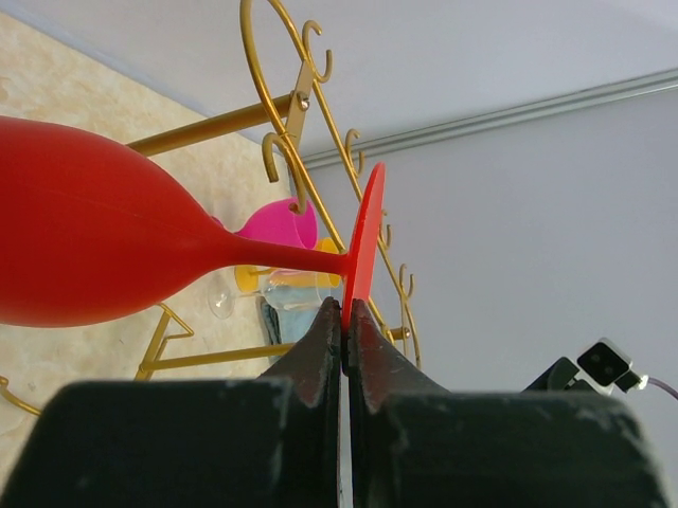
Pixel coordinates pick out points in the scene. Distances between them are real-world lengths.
Distance from pixel 244,82 to pixel 257,369? Reply in plain English.
A string stretched from pixel 257,369 to pixel 244,82 would measure 48.2 cm.
Estimate the distance between the camera and pixel 649,198. Reply in plain English.
Pixel 649,198 is at a depth of 79.8 cm.
How far away from the viewer does the bowl at pixel 84,234 sit? Reply in plain English.
From the look of it, the bowl at pixel 84,234 is 12.0 cm from the camera.
Depth of pixel 244,82 from the viewer? Reply in plain English.
The distance from the camera to pixel 244,82 comes out to 62.8 cm.
Say how much deeper pixel 386,206 sits than pixel 73,319. Reply in plain English.
Behind pixel 73,319, at a greater camera distance, sits pixel 386,206, by 83.2 cm.
Checking: how far is pixel 514,216 from my camera right now? Reply in plain English.
The depth of pixel 514,216 is 87.6 cm.
